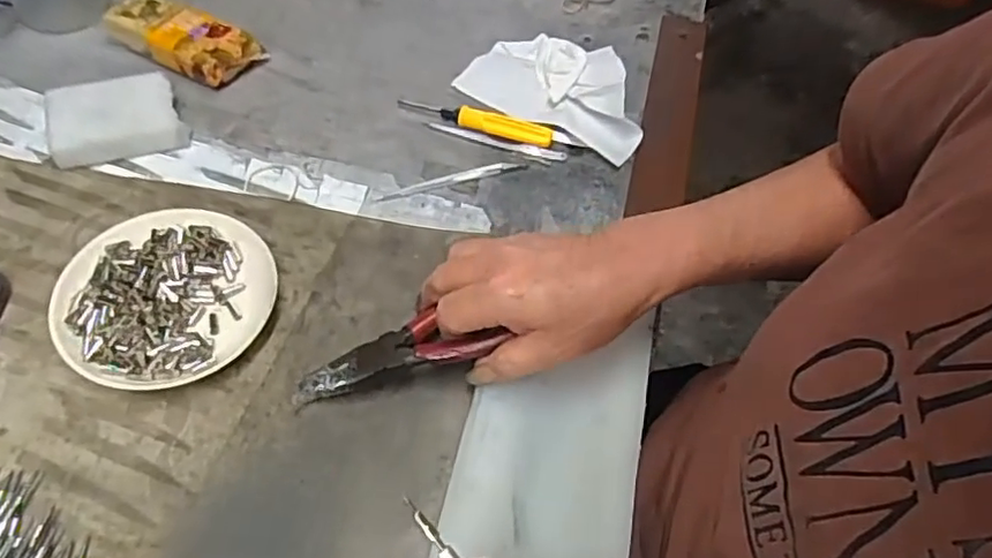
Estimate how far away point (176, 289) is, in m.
0.39
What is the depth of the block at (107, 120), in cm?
48.3
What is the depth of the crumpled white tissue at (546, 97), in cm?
52.5
